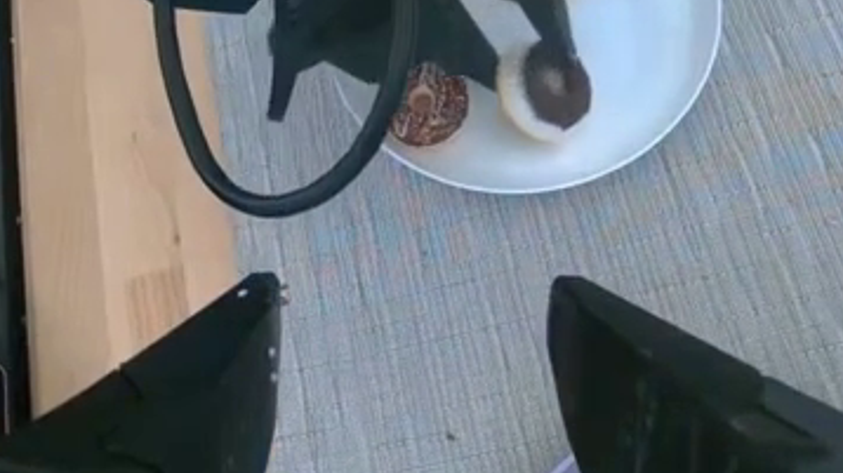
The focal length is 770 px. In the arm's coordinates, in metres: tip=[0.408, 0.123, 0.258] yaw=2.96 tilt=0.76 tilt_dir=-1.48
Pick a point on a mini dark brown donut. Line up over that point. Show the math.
Mini dark brown donut: pixel (436, 102)
Where the gripper would land: (515, 442)
Offset right in the image ≈ -0.026 m
Offset up in the image ≈ 0.162 m
Image right, in the arm's axes = (cos(yaw), sin(yaw)) = (cos(2.96), sin(2.96)) = (-0.984, 0.181)
Image up, in the arm's axes = (-sin(yaw), cos(yaw)) = (-0.181, -0.984)
Move = offset right × image right + offset up × image up = -0.026 × (-0.984, 0.181) + 0.162 × (-0.181, -0.984) = (-0.004, -0.164) m
Goal = tip + move = (0.408, 0.123) + (-0.004, -0.164) = (0.404, -0.041) m
Length of the move = √((-0.004)² + (-0.164)²) = 0.164 m
Lined up before the move (within 0.02 m)? 0.164 ≥ 0.02, so no
